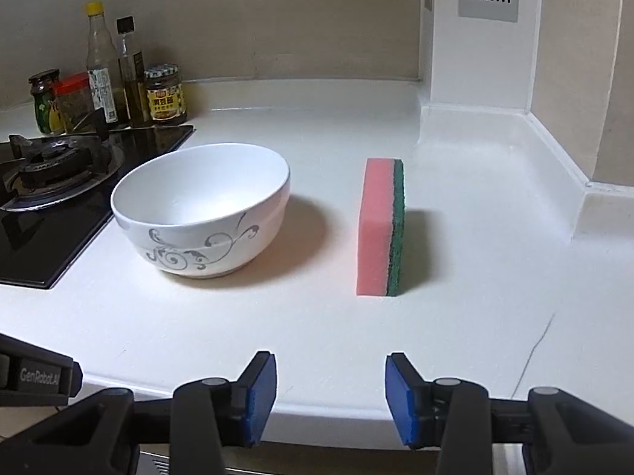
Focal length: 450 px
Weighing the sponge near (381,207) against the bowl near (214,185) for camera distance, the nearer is the sponge.
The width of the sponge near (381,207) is 3.2 centimetres.
